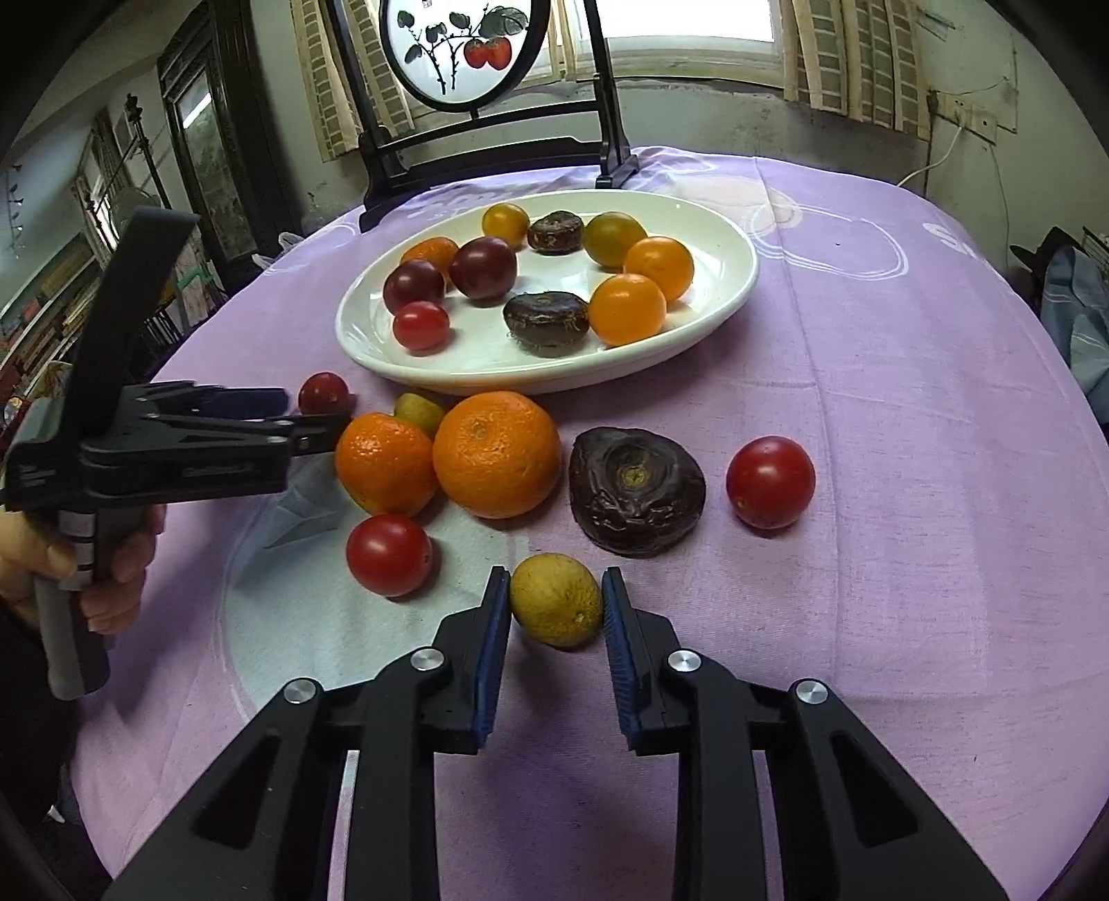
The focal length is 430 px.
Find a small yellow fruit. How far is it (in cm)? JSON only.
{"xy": [555, 600], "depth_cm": 10.9}
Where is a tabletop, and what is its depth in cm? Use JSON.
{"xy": [902, 416], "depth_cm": 15.1}
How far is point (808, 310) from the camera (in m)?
0.209
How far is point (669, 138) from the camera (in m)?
0.796
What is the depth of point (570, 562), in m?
0.118
